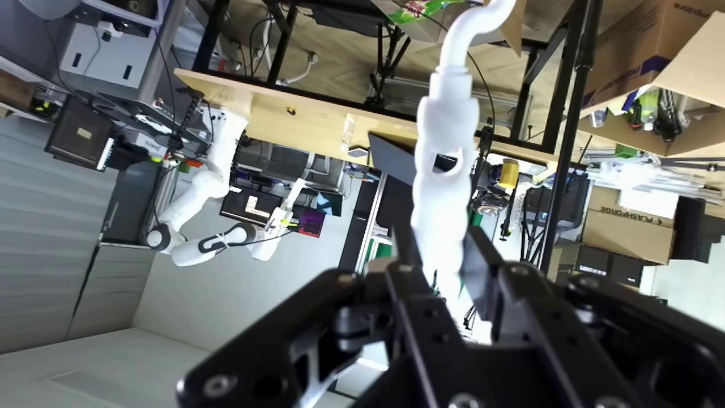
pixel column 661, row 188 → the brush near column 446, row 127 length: 3.8 m.
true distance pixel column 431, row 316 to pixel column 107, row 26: 2.5 m.
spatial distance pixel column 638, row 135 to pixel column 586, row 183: 1.5 m.
